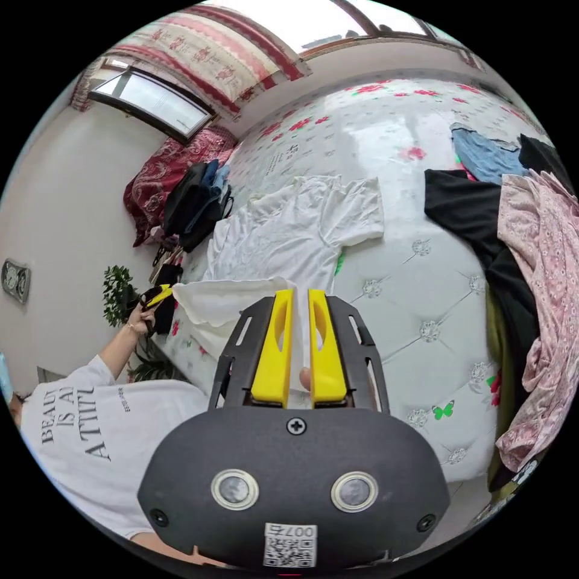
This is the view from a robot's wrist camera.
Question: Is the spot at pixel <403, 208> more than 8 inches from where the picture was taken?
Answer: yes

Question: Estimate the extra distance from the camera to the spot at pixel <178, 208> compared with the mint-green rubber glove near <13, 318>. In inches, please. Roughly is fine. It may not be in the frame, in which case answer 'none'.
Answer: none

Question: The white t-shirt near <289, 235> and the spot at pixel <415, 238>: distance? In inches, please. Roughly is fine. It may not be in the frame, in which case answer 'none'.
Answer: 12 inches

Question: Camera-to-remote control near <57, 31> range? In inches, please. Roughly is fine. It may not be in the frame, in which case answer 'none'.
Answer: none

